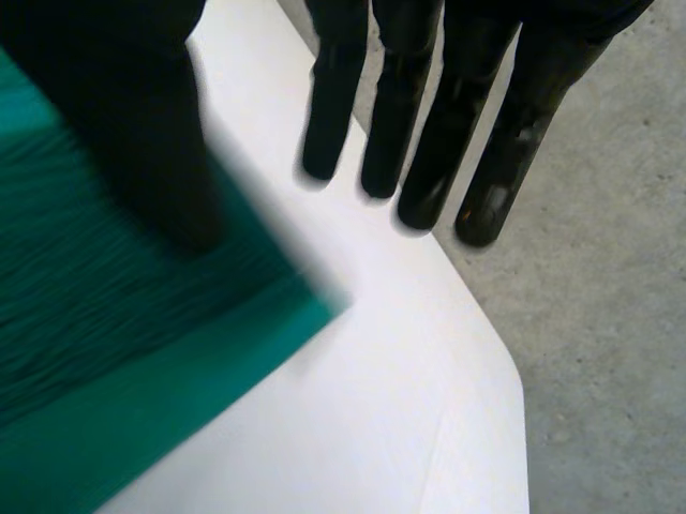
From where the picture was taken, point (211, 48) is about 339 mm away.
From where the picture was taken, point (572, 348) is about 513 mm away.
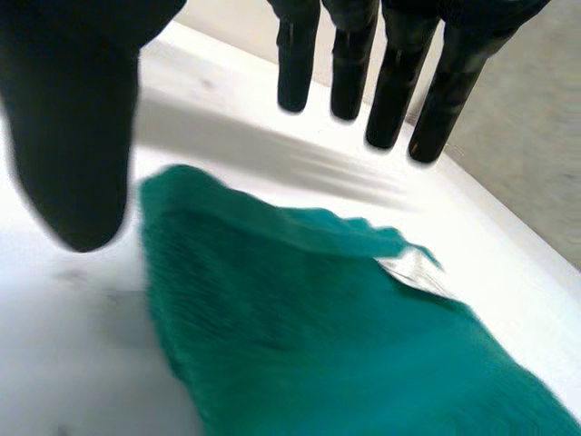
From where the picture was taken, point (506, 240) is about 496 mm away.
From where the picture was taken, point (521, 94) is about 662 mm away.
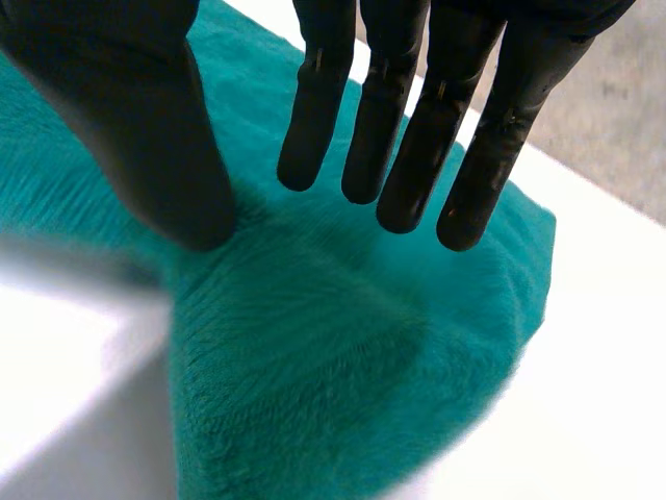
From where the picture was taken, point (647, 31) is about 482 mm away.
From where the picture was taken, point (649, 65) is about 495 mm away.
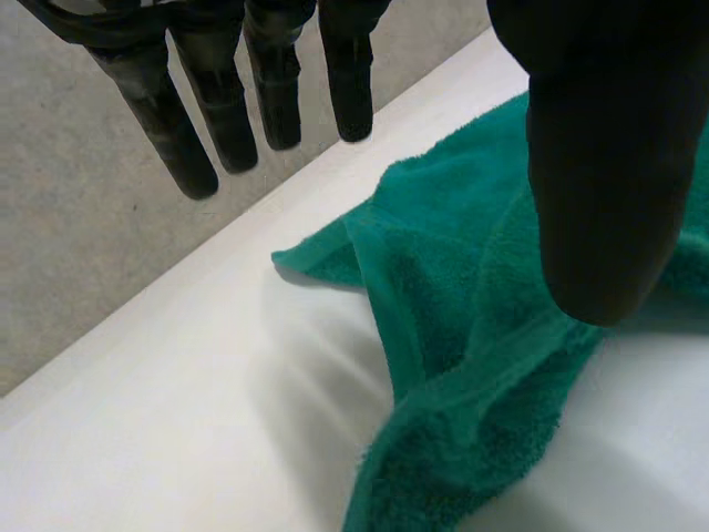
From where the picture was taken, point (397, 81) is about 774 mm away.
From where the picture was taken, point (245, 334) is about 363 mm away.
